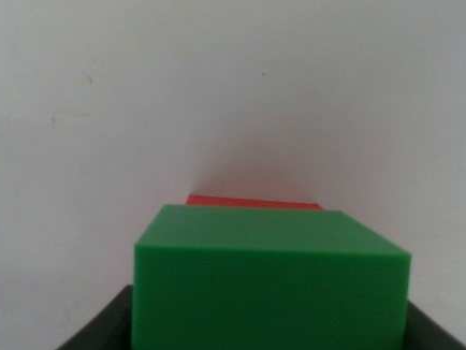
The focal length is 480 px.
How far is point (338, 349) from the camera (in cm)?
9.4
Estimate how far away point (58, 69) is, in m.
0.181
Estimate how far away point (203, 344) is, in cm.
9.3
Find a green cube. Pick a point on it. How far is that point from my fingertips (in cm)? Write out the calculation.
Where the fingertips would meet: pixel (255, 322), depth ≈ 11.9 cm
Green cube: pixel (272, 311), depth ≈ 9.3 cm
Forward = object depth - fingertip depth = 9.3 - 11.9 = -2.6 cm
Right of the fingertips ≈ 0.2 cm
Down from the fingertips ≈ -0.9 cm
Straight-line distance = sqrt(forward^2 + right^2 + down^2) = sqrt((-2.6)^2 + 0.2^2 + (-0.9)^2) = 2.8 cm
